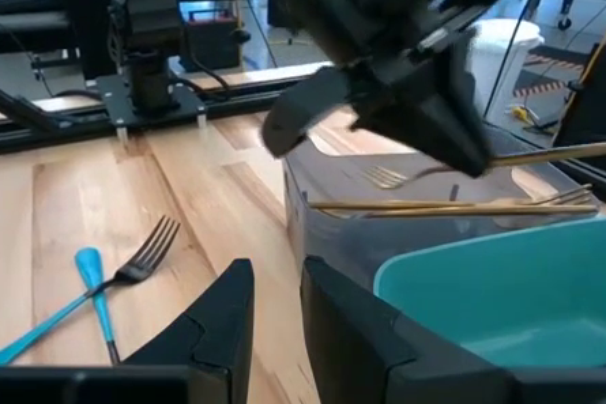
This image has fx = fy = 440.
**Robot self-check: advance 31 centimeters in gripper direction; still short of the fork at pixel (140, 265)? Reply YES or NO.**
NO

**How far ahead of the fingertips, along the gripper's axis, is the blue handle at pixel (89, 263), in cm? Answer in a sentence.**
Depth-wise, along the approach, the blue handle at pixel (89, 263) lies in front of the fingers by 22.6 centimeters.

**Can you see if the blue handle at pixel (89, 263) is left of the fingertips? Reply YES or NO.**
YES

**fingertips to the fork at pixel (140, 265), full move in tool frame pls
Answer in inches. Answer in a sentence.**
Using the gripper's own axes, the move from the fingertips to the fork at pixel (140, 265) is 3.6 inches to the left, 4.9 inches down and 8.8 inches forward.

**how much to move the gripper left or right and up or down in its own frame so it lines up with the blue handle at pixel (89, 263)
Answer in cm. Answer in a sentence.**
The in-plane displacement from the gripper axis to the blue handle at pixel (89, 263) amounts to 13.5 centimeters to the left and 12.2 centimeters down.

